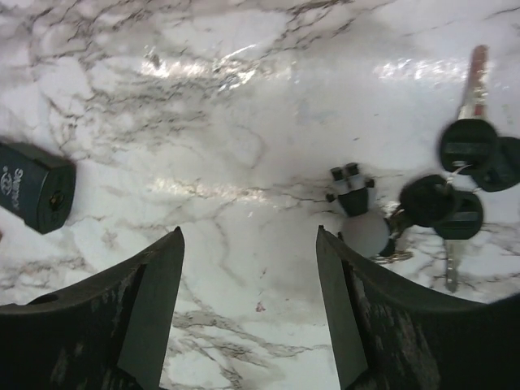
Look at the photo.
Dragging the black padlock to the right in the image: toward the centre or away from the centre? toward the centre
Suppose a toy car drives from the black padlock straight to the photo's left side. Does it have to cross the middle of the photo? no
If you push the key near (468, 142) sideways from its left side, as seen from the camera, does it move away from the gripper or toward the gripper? away from the gripper
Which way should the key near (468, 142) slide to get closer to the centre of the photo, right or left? left
